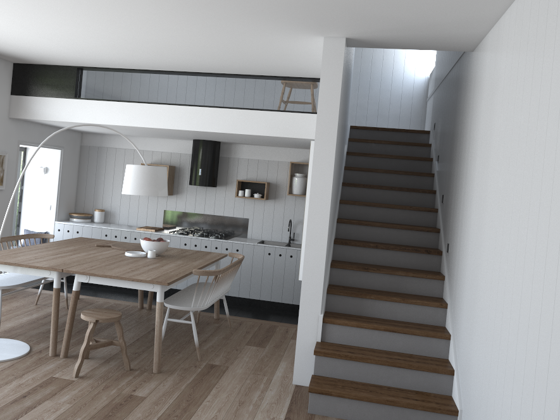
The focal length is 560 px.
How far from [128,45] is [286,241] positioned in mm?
3952

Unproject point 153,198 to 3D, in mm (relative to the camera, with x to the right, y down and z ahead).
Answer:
(-1969, -182, 8604)

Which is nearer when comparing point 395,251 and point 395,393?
point 395,393

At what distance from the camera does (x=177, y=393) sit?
4198 mm

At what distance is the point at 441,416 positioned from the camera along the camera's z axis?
3980 millimetres

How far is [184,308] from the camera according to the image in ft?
16.3

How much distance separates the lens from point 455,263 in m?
4.66

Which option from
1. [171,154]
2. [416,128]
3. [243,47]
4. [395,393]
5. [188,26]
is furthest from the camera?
[171,154]

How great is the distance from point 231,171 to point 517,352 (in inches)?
238

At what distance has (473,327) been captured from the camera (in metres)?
3.79

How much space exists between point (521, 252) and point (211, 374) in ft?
9.13

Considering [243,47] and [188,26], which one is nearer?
[188,26]

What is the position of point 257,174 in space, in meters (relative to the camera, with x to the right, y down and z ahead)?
(-0.35, -0.54, 8.37)

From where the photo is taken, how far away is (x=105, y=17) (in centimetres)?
440

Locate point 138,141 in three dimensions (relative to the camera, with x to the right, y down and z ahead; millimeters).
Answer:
(-2215, -1075, 8616)

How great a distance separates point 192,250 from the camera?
21.3 feet

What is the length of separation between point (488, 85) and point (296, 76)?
278cm

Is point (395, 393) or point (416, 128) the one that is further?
point (416, 128)

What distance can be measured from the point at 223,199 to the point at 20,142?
9.69 ft

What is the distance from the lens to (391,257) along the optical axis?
5.34 metres

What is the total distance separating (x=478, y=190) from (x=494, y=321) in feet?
3.49

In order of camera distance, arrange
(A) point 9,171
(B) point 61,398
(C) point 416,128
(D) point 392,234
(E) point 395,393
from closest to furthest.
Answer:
(B) point 61,398 → (E) point 395,393 → (D) point 392,234 → (A) point 9,171 → (C) point 416,128

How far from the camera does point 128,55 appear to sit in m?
5.86
